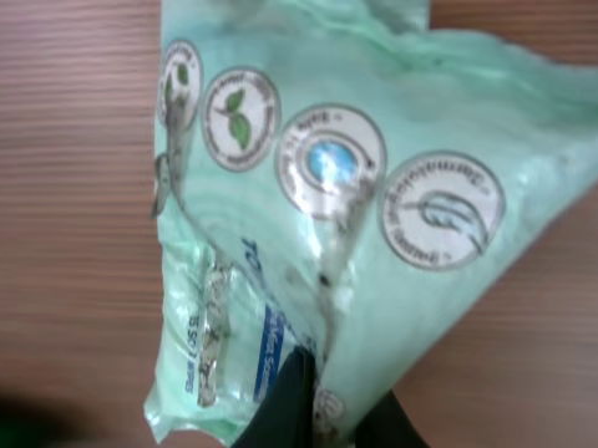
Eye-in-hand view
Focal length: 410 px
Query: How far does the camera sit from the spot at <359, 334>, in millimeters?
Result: 72 millimeters
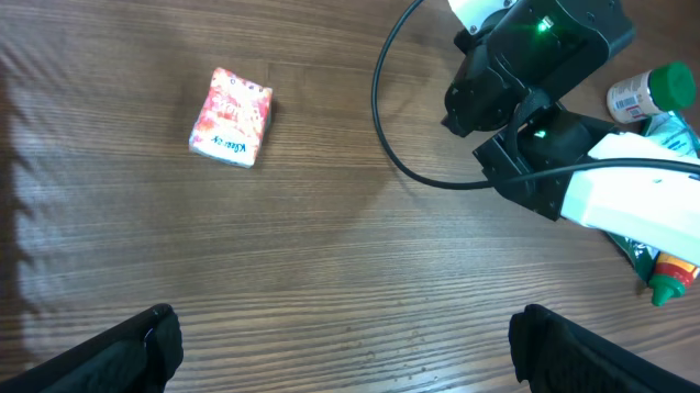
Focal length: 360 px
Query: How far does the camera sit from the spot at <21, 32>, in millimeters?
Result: 278 millimeters
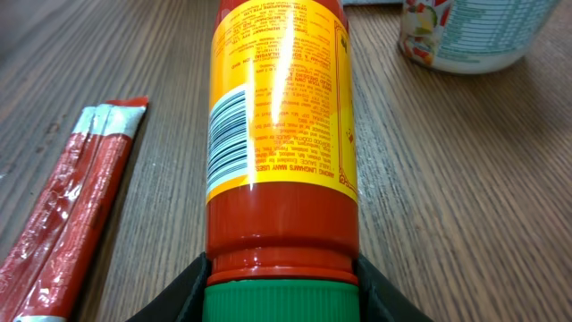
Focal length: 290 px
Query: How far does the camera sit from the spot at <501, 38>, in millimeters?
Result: 130 millimeters
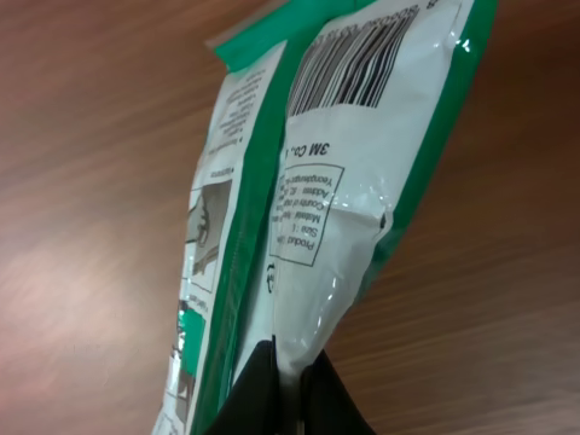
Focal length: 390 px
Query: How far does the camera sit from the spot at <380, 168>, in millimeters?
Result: 81 millimeters
